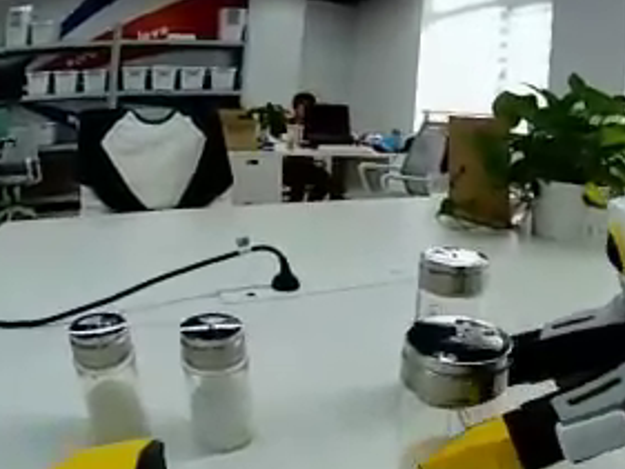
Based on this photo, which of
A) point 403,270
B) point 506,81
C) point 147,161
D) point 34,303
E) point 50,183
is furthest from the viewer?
point 50,183

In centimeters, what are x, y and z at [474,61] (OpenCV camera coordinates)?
(128.1, -143.8, 347.2)

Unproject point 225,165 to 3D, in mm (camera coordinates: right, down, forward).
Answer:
(-263, -203, 1370)

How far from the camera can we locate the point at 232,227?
3.125 ft

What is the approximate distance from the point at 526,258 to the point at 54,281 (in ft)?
2.555

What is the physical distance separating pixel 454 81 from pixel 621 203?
12.898 feet

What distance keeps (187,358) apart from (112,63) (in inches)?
192.32

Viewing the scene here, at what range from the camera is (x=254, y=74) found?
4941 millimetres

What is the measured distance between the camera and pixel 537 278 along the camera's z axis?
0.657m

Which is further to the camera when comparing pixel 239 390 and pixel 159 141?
pixel 159 141

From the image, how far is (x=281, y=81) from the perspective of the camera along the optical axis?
5.070 meters

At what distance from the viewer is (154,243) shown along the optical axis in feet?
2.678

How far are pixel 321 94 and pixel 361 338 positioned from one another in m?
5.202

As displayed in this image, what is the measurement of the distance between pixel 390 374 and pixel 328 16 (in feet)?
18.240

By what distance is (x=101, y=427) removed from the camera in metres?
0.288

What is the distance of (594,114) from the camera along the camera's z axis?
83.2cm

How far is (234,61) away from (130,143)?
4.033 meters

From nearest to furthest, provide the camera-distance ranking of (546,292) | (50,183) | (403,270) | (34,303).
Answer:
(34,303) → (546,292) → (403,270) → (50,183)

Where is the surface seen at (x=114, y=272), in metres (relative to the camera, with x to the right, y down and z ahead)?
(-0.300, 0.054, 0.656)

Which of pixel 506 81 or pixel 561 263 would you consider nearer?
pixel 561 263

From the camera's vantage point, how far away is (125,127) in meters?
1.226

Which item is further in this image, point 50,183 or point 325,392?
point 50,183

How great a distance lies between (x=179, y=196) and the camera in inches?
50.28
